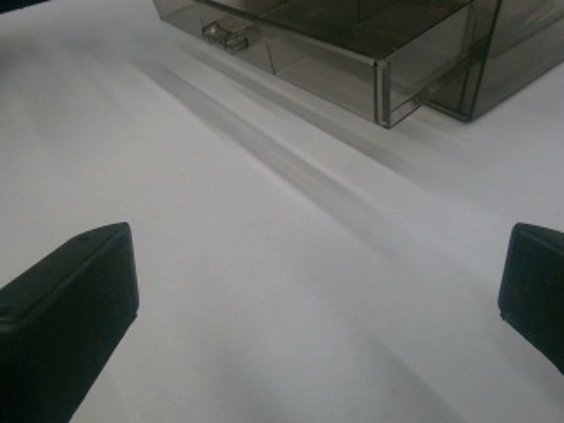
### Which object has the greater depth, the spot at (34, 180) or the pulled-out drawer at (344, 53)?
the spot at (34, 180)

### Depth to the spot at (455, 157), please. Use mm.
192 millimeters

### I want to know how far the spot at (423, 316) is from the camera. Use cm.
13.7 centimeters

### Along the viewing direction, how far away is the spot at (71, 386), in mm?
62 millimeters

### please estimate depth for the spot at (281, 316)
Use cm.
14.3 centimeters

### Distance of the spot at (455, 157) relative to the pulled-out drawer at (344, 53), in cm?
8.2 centimeters

